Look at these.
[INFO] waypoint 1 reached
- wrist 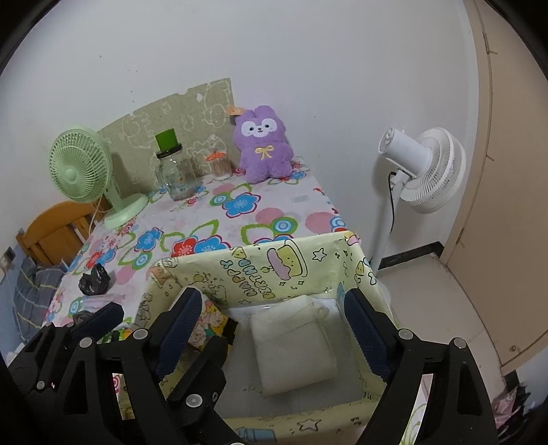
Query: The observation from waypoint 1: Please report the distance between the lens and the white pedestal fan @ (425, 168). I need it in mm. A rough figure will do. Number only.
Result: 473
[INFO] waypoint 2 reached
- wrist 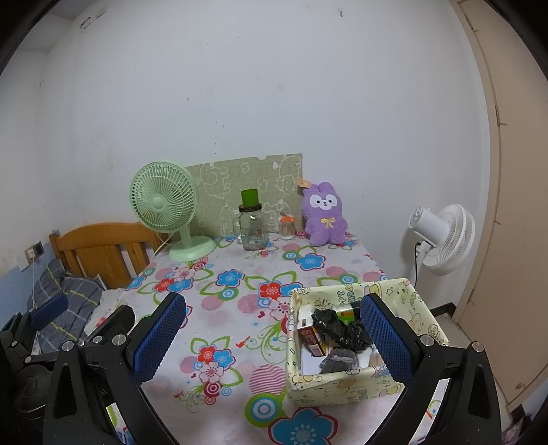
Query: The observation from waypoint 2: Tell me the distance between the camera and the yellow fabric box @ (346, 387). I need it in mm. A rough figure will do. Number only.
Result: 174
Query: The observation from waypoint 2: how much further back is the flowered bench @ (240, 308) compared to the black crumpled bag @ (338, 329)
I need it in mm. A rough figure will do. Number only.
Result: 177
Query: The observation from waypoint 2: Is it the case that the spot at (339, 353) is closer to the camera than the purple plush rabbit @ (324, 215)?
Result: yes
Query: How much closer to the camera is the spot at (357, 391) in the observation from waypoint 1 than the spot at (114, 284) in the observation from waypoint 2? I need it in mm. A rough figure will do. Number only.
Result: 736
